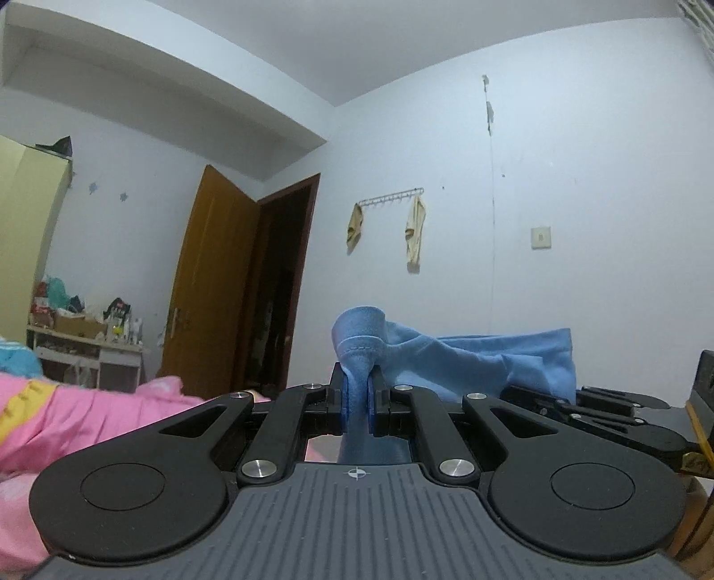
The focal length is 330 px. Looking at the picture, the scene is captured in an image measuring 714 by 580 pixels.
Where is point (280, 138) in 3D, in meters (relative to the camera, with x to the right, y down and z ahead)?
(-0.720, -1.463, 2.876)

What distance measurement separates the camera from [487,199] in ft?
4.64

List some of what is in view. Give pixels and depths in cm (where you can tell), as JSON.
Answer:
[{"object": "brown door", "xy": [214, 286], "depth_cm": 240.6}, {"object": "blue garment", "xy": [468, 357]}]

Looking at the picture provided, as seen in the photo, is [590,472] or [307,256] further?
[307,256]

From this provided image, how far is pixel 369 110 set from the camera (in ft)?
7.06

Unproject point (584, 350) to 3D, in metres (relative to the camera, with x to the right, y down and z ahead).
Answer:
(0.839, 0.210, 1.021)

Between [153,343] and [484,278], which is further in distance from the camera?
[153,343]

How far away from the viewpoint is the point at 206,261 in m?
2.30

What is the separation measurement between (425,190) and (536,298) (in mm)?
813

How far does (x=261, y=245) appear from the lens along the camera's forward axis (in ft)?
9.56

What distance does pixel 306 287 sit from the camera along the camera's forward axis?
7.173 ft

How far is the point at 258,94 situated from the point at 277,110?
188 millimetres

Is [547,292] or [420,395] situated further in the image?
[547,292]

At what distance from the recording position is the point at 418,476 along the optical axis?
6.2cm

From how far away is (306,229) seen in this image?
232.9 cm

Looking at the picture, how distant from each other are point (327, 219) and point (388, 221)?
542mm

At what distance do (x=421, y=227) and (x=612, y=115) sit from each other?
3.728 ft

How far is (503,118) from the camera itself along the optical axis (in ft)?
4.65
